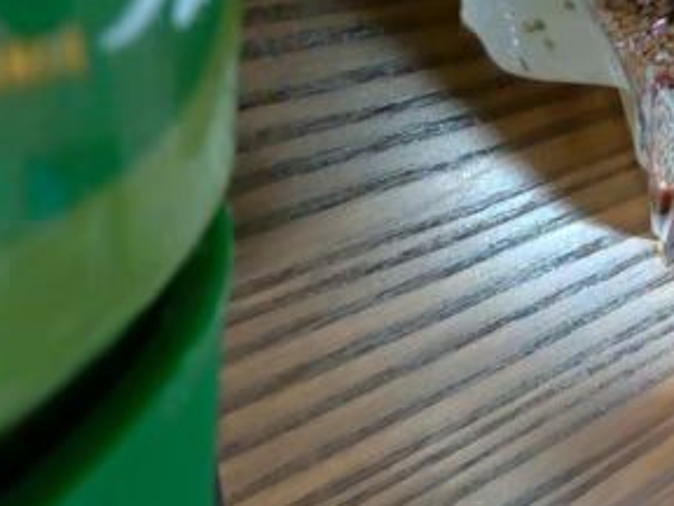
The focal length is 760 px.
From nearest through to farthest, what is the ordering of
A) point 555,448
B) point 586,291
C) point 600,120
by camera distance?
1. point 600,120
2. point 586,291
3. point 555,448

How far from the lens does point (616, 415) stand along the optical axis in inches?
6.74

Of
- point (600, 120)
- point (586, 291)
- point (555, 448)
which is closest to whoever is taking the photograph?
point (600, 120)

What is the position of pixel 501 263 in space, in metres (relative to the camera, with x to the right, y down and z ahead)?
(0.028, 0.002, 0.126)

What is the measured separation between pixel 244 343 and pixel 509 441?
0.230 ft

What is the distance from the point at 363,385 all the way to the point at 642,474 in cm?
10.8

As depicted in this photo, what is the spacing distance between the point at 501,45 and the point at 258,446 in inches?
2.69

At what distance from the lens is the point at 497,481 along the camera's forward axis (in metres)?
0.16

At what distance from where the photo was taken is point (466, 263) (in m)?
0.12

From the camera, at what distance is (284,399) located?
0.381 ft

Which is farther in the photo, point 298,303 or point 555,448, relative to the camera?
point 555,448

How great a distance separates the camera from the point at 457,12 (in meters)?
0.10

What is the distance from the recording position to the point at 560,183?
124 millimetres

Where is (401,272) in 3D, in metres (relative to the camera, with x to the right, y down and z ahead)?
(0.010, 0.003, 0.116)

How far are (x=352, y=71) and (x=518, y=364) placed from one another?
72 millimetres

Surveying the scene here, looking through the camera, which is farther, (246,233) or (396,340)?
(396,340)

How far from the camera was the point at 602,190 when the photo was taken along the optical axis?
0.427 feet

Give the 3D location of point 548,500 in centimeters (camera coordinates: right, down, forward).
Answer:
(4.9, 5.6, 17.2)

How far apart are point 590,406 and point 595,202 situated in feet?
0.18

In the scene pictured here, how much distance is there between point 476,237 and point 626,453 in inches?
3.71

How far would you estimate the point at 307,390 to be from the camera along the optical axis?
0.385 feet

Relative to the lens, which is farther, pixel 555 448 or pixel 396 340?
pixel 555 448

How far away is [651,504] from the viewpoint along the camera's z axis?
20.5 centimetres
